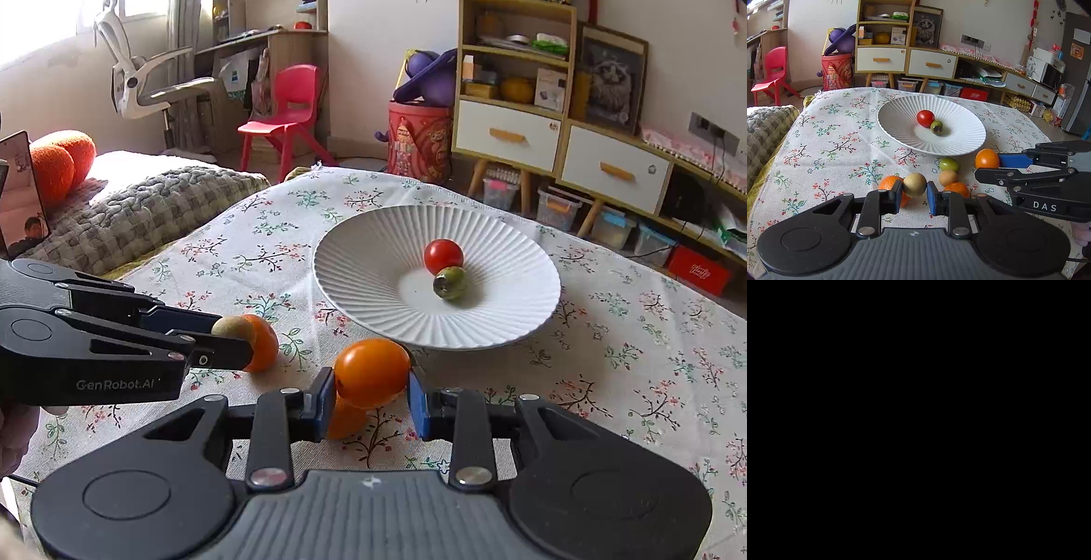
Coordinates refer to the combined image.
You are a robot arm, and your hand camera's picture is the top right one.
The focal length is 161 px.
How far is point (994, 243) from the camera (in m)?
0.048
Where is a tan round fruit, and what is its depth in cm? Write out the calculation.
Pixel: (914, 184)
Opposite edges: (914, 172), (915, 197)
Size in the image = sqrt((915 - 914)^2 + (197 - 172)^2) = 25 px
True size: about 2.4 cm
Depth = focal length * true size / size in the image = 161 * 2.4 / 25 = 15.5 cm
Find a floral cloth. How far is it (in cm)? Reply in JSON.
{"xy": [832, 140], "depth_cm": 26.8}
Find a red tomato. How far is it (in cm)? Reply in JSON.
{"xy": [925, 118], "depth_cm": 31.8}
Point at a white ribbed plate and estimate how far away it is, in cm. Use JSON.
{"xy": [962, 120], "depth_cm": 33.8}
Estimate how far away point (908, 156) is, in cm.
26.4
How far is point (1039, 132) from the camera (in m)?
0.456
